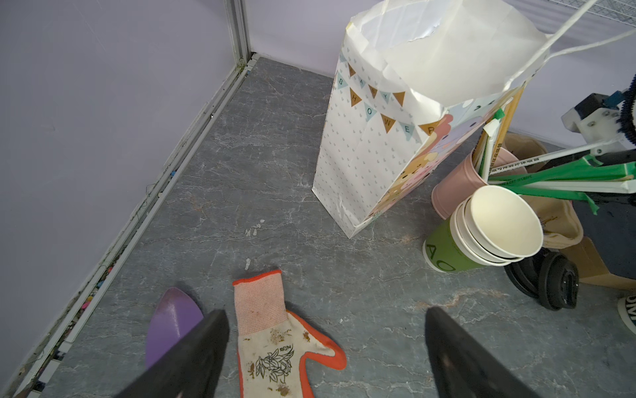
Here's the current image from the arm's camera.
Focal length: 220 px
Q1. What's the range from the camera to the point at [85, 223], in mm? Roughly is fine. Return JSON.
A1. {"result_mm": 329}

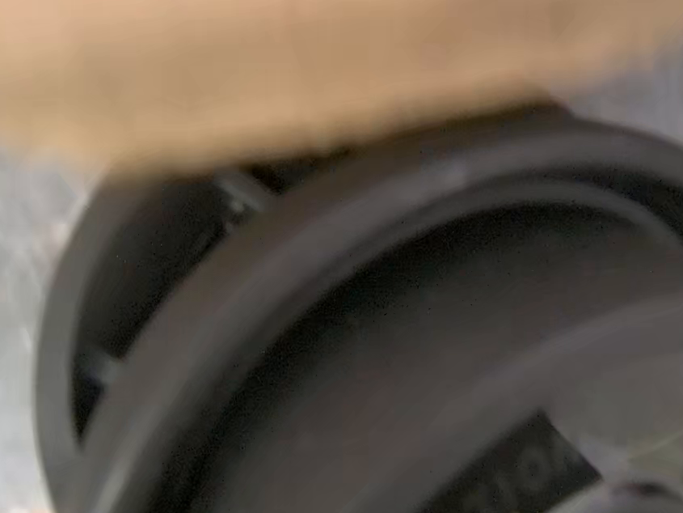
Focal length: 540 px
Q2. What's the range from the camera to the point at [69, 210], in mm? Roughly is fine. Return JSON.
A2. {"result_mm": 107}

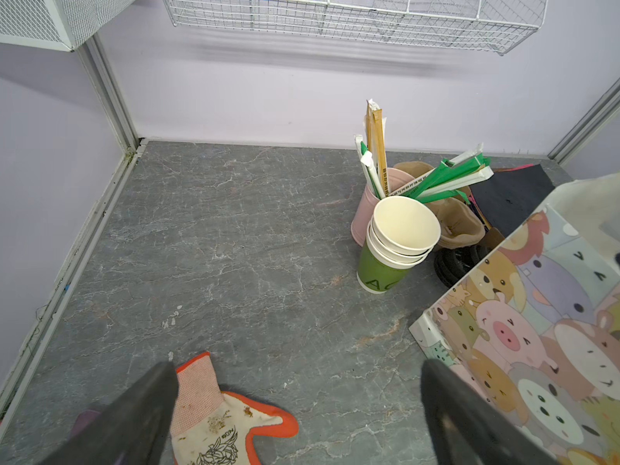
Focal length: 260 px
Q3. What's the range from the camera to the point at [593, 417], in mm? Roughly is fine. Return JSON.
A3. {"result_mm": 221}

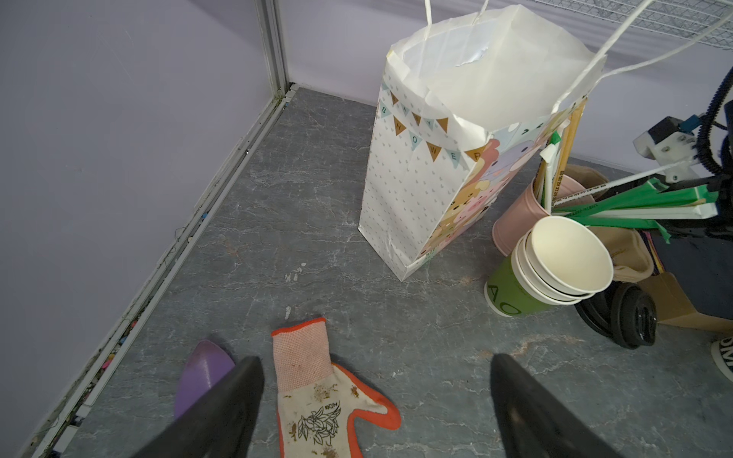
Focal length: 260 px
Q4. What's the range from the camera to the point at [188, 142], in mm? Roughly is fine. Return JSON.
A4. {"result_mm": 425}

